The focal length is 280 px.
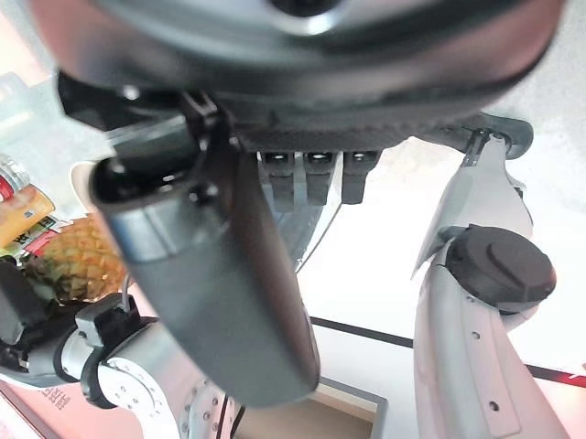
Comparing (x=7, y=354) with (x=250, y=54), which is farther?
(x=7, y=354)

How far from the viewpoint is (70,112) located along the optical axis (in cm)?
4.6

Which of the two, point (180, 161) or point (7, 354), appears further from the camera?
point (7, 354)

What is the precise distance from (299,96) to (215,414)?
0.899 feet

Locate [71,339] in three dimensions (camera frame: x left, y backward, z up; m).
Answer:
(0.191, -0.237, -0.097)

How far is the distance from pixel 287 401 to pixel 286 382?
0.011m

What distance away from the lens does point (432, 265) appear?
0.281 metres

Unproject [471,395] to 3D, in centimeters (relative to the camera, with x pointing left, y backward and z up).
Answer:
(-12.0, -18.5, -11.3)

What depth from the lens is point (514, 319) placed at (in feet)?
0.788

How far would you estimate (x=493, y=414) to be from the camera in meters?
0.176

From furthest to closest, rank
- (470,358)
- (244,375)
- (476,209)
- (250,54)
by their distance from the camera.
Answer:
1. (476,209)
2. (470,358)
3. (244,375)
4. (250,54)

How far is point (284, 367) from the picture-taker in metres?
0.070

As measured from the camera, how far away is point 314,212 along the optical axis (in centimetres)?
26.0

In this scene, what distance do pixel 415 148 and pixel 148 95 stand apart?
65.1 centimetres

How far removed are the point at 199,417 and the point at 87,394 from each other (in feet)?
0.298

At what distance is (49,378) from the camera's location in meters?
0.241

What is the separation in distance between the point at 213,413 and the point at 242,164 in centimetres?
25.6

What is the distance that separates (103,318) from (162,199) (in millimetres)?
232

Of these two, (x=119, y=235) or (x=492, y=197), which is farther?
(x=492, y=197)

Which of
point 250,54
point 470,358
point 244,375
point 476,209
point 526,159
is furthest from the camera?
point 526,159

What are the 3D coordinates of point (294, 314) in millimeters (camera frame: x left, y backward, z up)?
(0, -70, -22)

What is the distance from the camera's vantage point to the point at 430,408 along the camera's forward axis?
0.195m

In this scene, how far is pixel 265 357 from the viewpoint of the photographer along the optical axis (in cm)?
6.6
